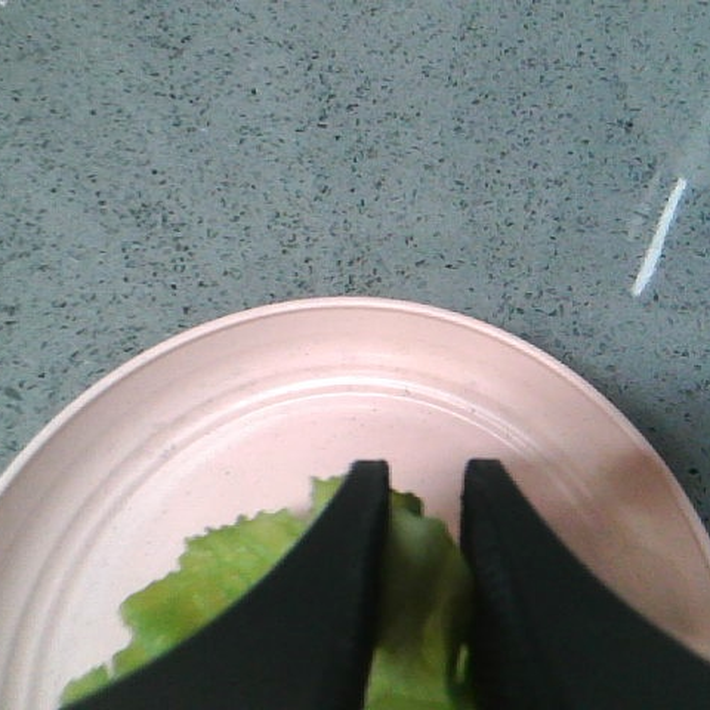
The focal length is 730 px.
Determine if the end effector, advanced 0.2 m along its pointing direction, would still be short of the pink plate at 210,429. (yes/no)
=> no
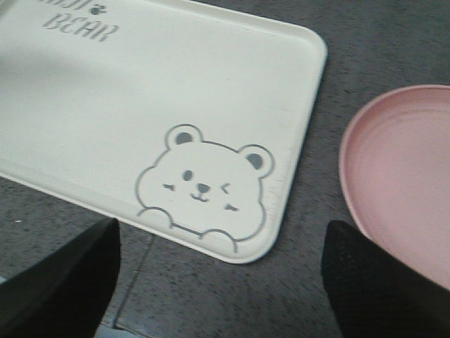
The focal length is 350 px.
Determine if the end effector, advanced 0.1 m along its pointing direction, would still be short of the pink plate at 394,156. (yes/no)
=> yes
